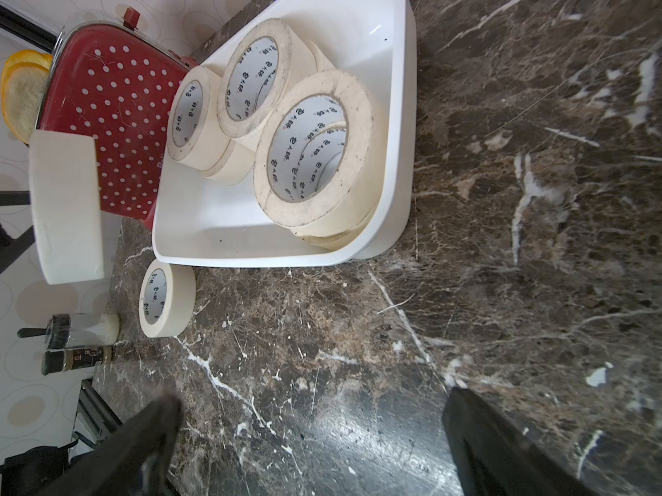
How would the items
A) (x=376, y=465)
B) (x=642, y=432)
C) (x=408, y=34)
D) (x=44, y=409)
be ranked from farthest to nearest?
1. (x=44, y=409)
2. (x=376, y=465)
3. (x=408, y=34)
4. (x=642, y=432)

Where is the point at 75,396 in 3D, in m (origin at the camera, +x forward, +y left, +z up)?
(0.652, 0.634, -0.343)

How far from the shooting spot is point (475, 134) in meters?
0.217

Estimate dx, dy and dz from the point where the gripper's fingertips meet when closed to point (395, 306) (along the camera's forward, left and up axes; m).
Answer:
(0.137, -0.058, 0.006)

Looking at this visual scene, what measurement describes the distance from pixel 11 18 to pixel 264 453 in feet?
2.965

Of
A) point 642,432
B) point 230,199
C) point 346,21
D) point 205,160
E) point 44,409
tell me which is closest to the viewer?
point 642,432

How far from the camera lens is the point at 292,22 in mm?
286

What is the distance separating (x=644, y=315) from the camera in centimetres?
15.5

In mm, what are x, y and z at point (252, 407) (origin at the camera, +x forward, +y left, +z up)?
(309, 89, -167)

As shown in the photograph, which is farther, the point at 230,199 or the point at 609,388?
the point at 230,199

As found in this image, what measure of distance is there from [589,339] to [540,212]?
7.4 centimetres

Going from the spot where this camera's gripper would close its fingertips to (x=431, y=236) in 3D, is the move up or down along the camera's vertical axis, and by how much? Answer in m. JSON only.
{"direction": "up", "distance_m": 0.059}

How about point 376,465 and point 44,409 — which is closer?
point 376,465

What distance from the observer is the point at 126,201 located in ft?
1.436

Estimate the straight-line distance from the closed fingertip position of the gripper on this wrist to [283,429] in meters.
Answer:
0.224

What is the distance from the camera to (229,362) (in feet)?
1.128

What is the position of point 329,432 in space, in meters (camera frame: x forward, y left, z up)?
(0.249, 0.002, -0.153)

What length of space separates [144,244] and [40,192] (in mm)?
429

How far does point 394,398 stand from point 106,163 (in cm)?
47.4

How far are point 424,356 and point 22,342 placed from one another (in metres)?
0.849

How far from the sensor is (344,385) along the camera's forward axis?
0.248 m

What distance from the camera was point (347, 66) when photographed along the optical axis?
29.9cm

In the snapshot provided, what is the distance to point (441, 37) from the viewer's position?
0.806ft

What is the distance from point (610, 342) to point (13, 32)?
1.014 meters

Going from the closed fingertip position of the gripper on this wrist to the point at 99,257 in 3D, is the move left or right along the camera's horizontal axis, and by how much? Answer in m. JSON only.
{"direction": "left", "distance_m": 0.181}

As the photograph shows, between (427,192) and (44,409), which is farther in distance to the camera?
(44,409)

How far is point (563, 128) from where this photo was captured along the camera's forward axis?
0.187 m
